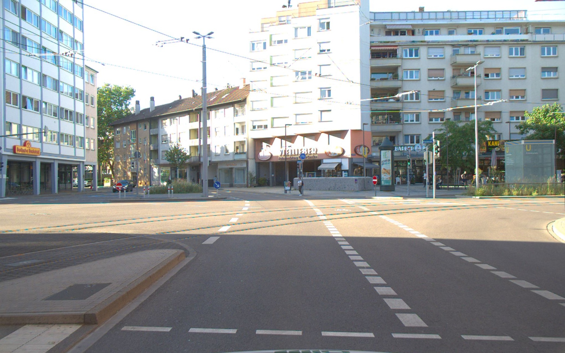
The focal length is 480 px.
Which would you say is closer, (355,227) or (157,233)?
(157,233)

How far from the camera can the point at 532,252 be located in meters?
10.2

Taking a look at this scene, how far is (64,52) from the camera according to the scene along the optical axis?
15.8 metres

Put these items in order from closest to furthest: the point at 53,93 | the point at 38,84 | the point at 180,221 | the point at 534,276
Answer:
the point at 534,276 → the point at 180,221 → the point at 38,84 → the point at 53,93

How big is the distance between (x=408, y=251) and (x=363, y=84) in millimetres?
53492

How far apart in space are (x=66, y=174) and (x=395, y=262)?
62.1m

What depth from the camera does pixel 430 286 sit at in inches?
268

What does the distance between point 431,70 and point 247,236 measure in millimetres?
56754

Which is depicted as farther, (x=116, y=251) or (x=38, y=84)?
(x=38, y=84)

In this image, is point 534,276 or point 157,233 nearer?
point 534,276

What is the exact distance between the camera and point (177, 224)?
15712 millimetres

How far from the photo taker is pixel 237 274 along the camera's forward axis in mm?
7502

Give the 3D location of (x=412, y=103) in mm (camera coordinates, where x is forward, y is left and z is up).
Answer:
(63315, -16645, 8935)

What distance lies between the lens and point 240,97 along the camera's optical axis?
72.0m

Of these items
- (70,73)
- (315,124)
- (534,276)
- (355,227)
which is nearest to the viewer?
(534,276)

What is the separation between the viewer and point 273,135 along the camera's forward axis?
67.1 meters

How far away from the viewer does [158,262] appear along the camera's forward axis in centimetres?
780

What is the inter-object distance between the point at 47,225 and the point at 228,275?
11251mm

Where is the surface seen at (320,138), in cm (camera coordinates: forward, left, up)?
(6295, -442, 438)

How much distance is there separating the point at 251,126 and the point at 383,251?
6090cm

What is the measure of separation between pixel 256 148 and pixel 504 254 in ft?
207

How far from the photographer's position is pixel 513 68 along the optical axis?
63408 mm

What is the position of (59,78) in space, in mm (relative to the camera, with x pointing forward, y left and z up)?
(53817, 25791, 10211)
